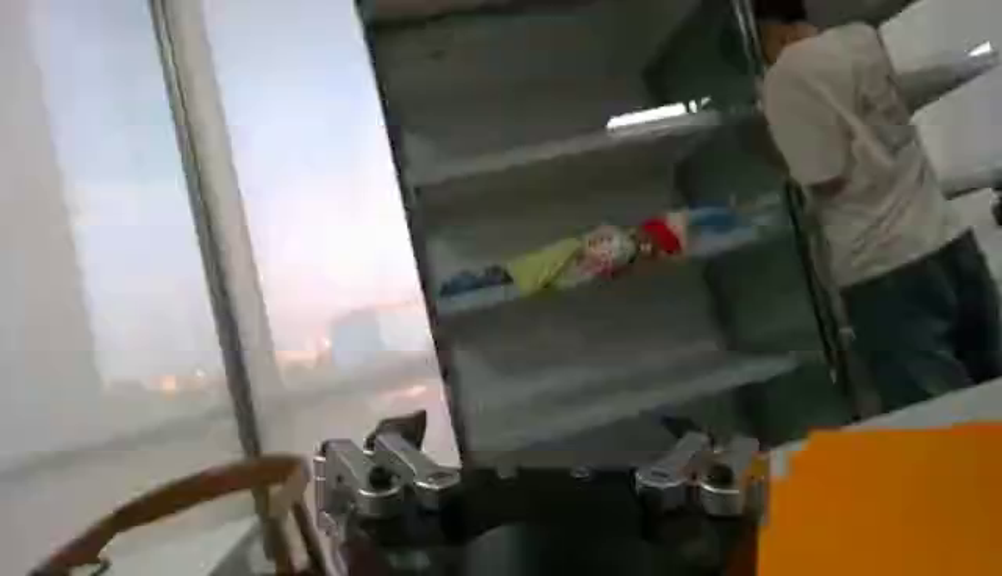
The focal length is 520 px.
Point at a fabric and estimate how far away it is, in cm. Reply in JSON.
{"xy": [924, 312], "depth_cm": 119.3}
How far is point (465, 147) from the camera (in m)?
1.709
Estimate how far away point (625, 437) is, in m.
1.643
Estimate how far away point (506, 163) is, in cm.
134.6
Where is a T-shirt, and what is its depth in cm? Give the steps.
Location: (836, 108)
Endpoints: (806, 40), (904, 263)
Span in the image = √((904 − 806)² + (263 − 40)²) = 244 px
Real span ≈ 58.4 cm
Depth = focal length × real span / span in the image = 520 × 58.4 / 244 = 124.5 cm
